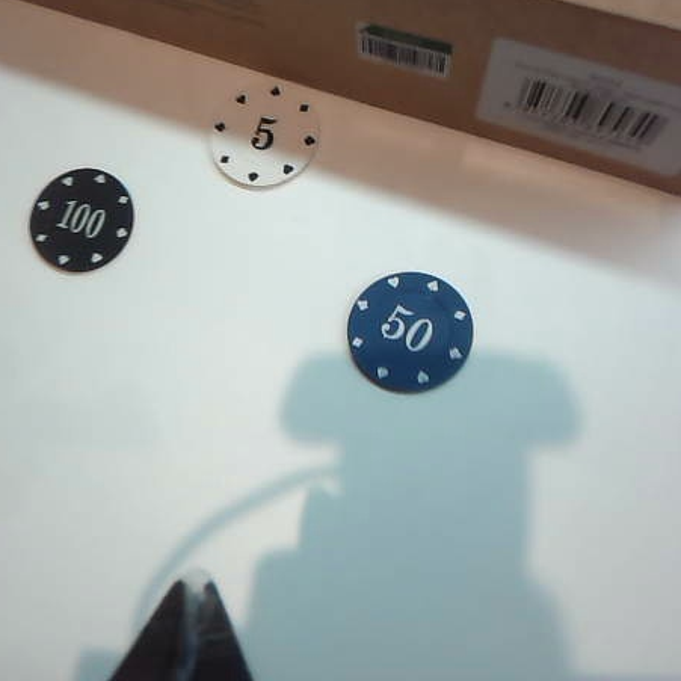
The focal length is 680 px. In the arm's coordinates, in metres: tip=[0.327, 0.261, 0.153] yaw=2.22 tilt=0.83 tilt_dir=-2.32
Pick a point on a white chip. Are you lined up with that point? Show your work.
White chip: pixel (265, 129)
Where the gripper would land, going straight down: (304, 543)
Gap right in the image ≈ -0.013 m
Gap up in the image ≈ 0.135 m
Image right, in the arm's axes = (cos(yaw), sin(yaw)) = (cos(2.22), sin(2.22)) = (-0.605, 0.797)
Image up, in the arm's axes = (-sin(yaw), cos(yaw)) = (-0.797, -0.605)
Move = gap right × image right + gap up × image up = -0.013 × (-0.605, 0.797) + 0.135 × (-0.797, -0.605) = (-0.100, -0.092) m
Goal = tip + move = (0.327, 0.261) + (-0.100, -0.092) = (0.227, 0.169) m
Length of the move = √((-0.100)² + (-0.092)²) = 0.136 m
Lined up (within 0.02 m)? 0.136 ≥ 0.02, so no
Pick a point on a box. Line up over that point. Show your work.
Box: pixel (592, 83)
Where the gripper would land, going straight down: (304, 543)
Gap right in the image ≈ 0.080 m
Gap up in the image ≈ 0.117 m
Image right, in the arm's axes = (cos(yaw), sin(yaw)) = (cos(2.22), sin(2.22)) = (-0.605, 0.797)
Image up, in the arm's axes = (-sin(yaw), cos(yaw)) = (-0.797, -0.605)
Move = gap right × image right + gap up × image up = 0.080 × (-0.605, 0.797) + 0.117 × (-0.797, -0.605) = (-0.142, -0.007) m
Goal = tip + move = (0.327, 0.261) + (-0.142, -0.007) = (0.185, 0.254) m
Length of the move = √((-0.142)² + (-0.007)²) = 0.142 m
Already lined up (within 0.02 m)? 0.142 ≥ 0.02, so no
